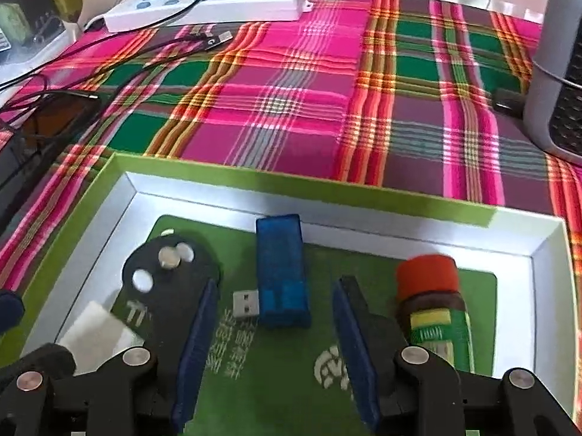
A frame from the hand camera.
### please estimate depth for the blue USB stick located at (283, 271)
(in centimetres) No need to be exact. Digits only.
16

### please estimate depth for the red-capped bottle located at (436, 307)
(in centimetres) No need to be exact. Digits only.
12

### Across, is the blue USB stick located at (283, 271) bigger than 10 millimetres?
yes

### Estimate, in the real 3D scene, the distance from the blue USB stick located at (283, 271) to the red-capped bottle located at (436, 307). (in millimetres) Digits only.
67

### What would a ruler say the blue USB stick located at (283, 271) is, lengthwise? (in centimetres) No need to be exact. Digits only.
5

